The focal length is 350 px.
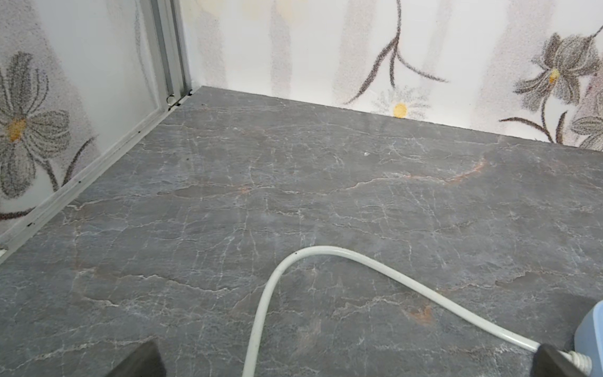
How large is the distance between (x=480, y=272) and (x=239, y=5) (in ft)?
1.280

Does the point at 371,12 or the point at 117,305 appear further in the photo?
the point at 371,12

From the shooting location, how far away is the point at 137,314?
0.233 meters

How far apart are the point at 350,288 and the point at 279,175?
0.132 meters

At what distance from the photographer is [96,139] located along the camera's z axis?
429 millimetres

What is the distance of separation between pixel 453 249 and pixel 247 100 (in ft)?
0.986

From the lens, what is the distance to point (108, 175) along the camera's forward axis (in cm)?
33.5

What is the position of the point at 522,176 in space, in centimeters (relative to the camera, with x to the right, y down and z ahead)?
(23.6, -1.2, 34.8)

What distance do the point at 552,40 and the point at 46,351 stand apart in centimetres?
52.2

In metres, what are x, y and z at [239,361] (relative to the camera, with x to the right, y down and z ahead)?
(-0.032, 0.089, 0.211)

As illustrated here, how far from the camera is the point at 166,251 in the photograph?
27.0 centimetres

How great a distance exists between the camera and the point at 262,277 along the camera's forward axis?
25.3cm

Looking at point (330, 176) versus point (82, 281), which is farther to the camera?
point (330, 176)

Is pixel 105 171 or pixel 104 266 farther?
pixel 105 171

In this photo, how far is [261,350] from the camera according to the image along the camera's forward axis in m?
0.216

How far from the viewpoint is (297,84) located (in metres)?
0.479

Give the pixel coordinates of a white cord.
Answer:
(259, 322)

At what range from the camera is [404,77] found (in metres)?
0.440
